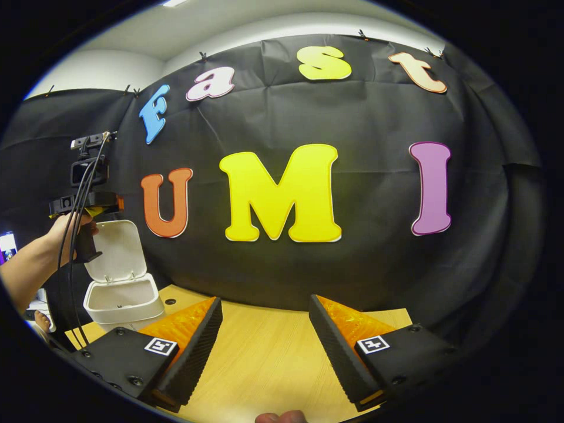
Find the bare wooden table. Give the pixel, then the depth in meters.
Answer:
(271, 358), 0.384 meters

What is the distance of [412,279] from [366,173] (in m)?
0.428

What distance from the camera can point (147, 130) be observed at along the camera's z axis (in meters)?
0.636

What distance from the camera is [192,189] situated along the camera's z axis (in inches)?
23.46

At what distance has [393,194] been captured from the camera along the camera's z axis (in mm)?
448

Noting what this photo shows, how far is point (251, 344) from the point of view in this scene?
44.5 cm

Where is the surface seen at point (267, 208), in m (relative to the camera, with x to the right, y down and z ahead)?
(-0.043, -0.009, 0.546)

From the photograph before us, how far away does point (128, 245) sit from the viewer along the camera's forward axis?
40.2 centimetres

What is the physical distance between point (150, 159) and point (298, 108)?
0.630 metres

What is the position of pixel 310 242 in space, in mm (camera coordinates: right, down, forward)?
(83, 102, 529)

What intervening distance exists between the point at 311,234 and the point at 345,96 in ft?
1.655

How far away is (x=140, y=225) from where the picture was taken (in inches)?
26.12

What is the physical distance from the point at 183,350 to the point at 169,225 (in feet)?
2.257

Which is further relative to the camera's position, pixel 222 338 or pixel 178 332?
pixel 222 338

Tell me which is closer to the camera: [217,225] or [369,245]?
[369,245]

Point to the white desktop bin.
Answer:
(124, 301)

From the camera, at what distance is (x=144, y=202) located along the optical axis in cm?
64.5

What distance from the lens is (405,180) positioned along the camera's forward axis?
432 mm

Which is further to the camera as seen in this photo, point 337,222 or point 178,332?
point 337,222
